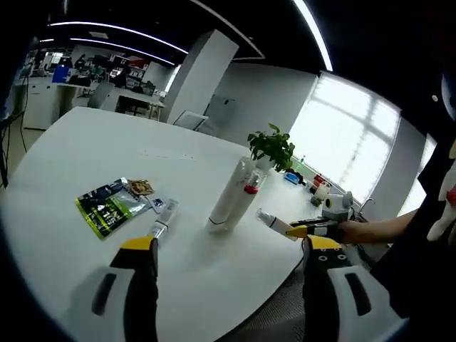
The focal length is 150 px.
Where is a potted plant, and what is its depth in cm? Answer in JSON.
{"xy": [274, 146], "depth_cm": 101.2}
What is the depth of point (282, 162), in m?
1.032
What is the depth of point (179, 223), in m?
0.308
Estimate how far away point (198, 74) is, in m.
2.442
